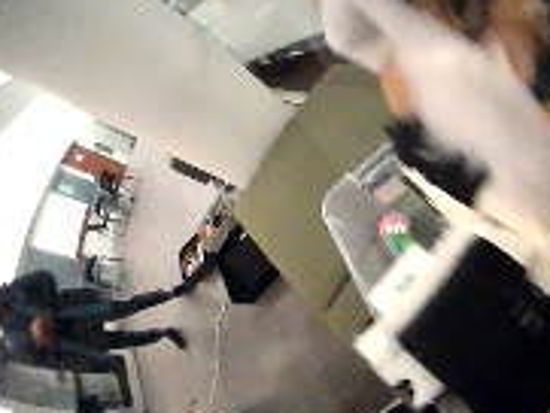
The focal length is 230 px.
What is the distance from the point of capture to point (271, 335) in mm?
1189

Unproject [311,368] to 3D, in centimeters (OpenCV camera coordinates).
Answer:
(14.8, 80.2, 95.5)

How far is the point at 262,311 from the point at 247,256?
0.350 meters

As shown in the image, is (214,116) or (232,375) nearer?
(214,116)

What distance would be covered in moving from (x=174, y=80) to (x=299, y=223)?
696 millimetres

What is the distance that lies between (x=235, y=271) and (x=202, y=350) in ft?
2.586

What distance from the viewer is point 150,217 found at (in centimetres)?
380.2

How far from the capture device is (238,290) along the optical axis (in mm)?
1372

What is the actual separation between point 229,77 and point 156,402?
326.7 cm

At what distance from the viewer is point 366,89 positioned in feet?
2.259

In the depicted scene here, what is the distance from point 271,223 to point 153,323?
2533mm

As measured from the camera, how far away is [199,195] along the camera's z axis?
8.758 feet

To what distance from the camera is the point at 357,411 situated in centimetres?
72.4

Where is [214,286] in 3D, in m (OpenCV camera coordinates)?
(-0.485, 0.608, 1.710)

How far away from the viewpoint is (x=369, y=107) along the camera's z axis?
653 mm

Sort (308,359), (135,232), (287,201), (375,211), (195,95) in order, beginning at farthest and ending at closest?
1. (135,232)
2. (308,359)
3. (195,95)
4. (287,201)
5. (375,211)

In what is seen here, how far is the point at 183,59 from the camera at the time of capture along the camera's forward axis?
75.9 cm

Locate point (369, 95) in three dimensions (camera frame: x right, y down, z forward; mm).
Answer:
(292, -373, 671)

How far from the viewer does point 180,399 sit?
1.658m

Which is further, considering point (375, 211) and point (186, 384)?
point (186, 384)

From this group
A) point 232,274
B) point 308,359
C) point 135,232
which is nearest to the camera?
point 308,359

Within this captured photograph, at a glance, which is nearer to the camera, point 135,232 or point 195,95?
point 195,95

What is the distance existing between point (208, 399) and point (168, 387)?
825 millimetres
